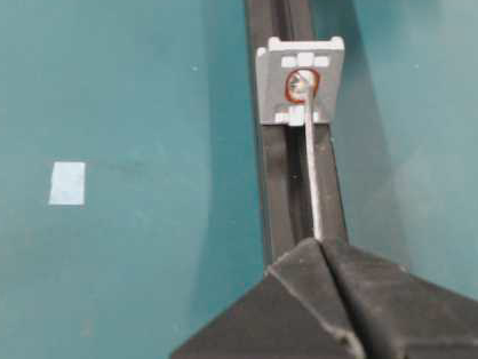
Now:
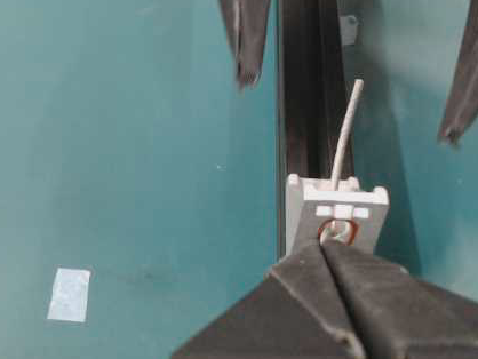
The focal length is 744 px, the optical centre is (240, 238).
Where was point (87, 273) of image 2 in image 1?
[82, 165]
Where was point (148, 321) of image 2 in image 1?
[141, 201]
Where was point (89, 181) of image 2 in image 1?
[77, 88]
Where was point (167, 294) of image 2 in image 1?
[157, 177]
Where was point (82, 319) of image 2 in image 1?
[82, 202]
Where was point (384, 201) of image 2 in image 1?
[341, 47]
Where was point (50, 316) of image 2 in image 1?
[52, 201]
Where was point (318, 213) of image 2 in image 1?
[283, 64]
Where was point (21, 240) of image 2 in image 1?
[18, 141]
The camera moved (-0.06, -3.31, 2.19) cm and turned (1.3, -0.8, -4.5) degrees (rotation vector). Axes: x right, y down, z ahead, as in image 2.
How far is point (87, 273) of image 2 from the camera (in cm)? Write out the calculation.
Same point in image 1: (82, 165)
Lens distortion: small
Without the rotation = (82, 165) rotated by (-1.3, 0.8, 4.5) degrees = (99, 170)
Shift in y = 170 − 273 = -103 px
Pixels from centre = 170 − 238 = -68 px
Depth = (focal length × move down − pixels from centre × move ahead) / shift = (744 × (-3.31) − (-68) × 2.19) / (-103) = (-2462.64 − (-148.92)) / (-103) = -2313.72 / (-103) = 22.5 cm
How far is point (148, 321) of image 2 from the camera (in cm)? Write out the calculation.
Same point in image 1: (141, 201)
Lens distortion: small
Without the rotation = (141, 201) rotated by (-1.3, 0.8, 4.5) degrees = (154, 211)
Shift in y = 211 − 321 = -110 px
Pixels from centre = 211 − 238 = -27 px
Depth = (focal length × move down − pixels from centre × move ahead) / shift = (744 × (-3.31) − (-27) × 2.19) / (-110) = (-2462.64 − (-59.13)) / (-110) = -2403.51 / (-110) = 21.9 cm
